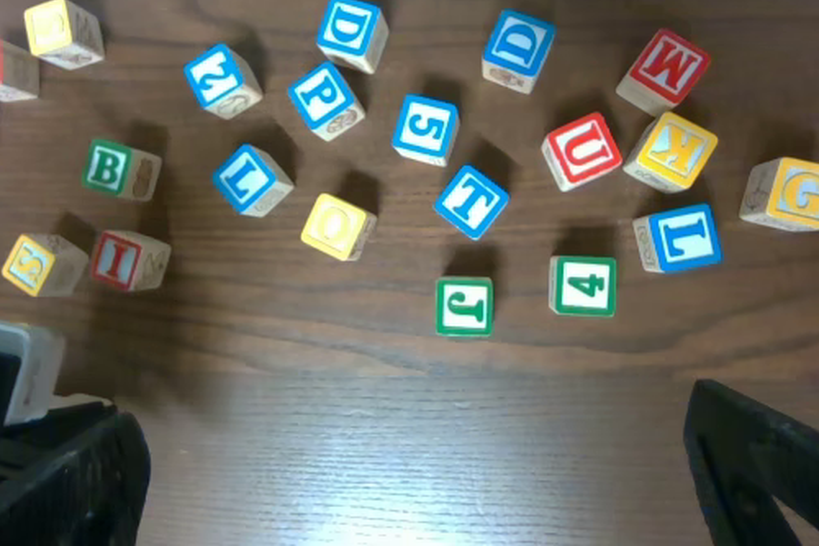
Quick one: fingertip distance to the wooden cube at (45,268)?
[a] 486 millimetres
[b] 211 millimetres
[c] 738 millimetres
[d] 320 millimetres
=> [d]
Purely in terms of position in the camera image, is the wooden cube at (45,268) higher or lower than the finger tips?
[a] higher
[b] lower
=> [a]
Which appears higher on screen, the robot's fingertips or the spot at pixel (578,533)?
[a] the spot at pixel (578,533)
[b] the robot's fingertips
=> [b]
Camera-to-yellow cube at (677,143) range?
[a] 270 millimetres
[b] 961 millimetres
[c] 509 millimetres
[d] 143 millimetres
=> [a]
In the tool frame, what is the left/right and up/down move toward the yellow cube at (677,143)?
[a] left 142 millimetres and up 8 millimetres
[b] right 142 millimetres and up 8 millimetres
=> [b]
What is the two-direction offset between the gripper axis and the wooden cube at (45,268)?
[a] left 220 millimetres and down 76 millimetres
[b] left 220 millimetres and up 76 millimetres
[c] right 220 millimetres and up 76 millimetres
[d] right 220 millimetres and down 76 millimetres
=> [a]
